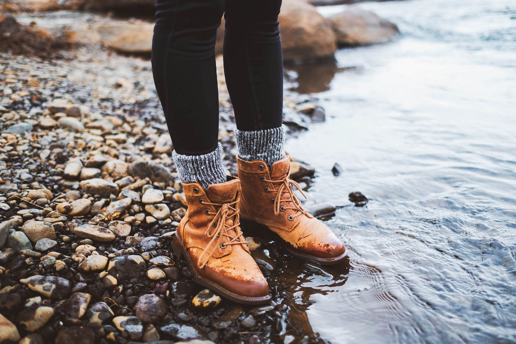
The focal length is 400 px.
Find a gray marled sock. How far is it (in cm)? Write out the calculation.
Position in the image: (201, 167)
Edge pixels: (175, 165), (223, 169)
Span in pixels = sqrt((223 - 175)^2 + (169 - 165)^2) = 48 px
Real span: about 9.9 cm
Distance from the camera = focal length * real span / span in pixels = 400 * 9.9 / 48 = 82.5 cm
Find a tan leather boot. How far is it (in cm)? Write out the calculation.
Position in the image: (219, 244)
Edge pixels: (194, 183), (243, 303)
Span in pixels = sqrt((243 - 194)^2 + (303 - 183)^2) = 130 px
Real span: about 27.2 cm
Distance from the camera = focal length * real span / span in pixels = 400 * 27.2 / 130 = 83.7 cm
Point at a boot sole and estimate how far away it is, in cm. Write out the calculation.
Position in the image: (294, 250)
Edge pixels: (240, 222), (338, 263)
Span in pixels = sqrt((338 - 240)^2 + (263 - 222)^2) = 106 px
Real span: about 24.4 cm
Distance from the camera = focal length * real span / span in pixels = 400 * 24.4 / 106 = 92.1 cm
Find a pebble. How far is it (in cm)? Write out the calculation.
Position in the image: (48, 286)
Edge pixels: (19, 280), (70, 290)
Span in pixels = sqrt((70 - 19)^2 + (290 - 280)^2) = 52 px
Real span: about 9.6 cm
Distance from the camera = focal length * real span / span in pixels = 400 * 9.6 / 52 = 73.8 cm
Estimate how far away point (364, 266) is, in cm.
90.5
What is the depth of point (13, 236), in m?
0.841
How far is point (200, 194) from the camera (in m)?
0.831
